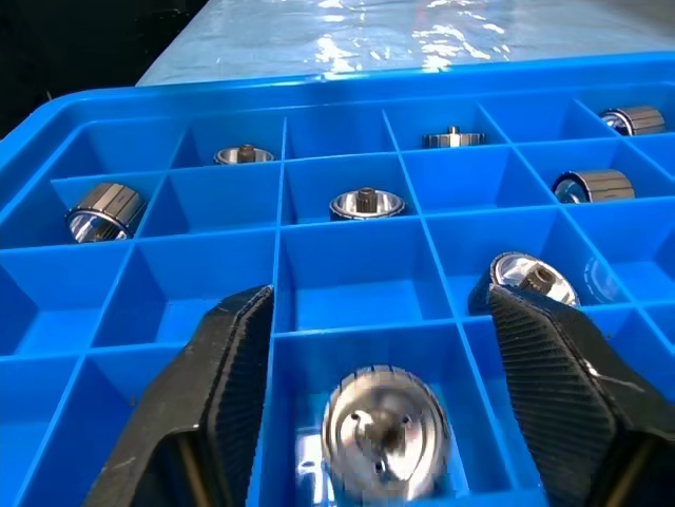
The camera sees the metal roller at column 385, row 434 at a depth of 11.1cm.
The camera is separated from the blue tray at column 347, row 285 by 17.8cm.
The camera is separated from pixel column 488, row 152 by 19.2cm.
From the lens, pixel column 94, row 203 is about 17.7cm away.
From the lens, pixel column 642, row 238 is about 17.1cm away.
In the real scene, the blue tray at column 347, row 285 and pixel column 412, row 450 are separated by 8.0cm, point to point.
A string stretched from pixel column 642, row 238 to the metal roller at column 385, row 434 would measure 14.1cm.
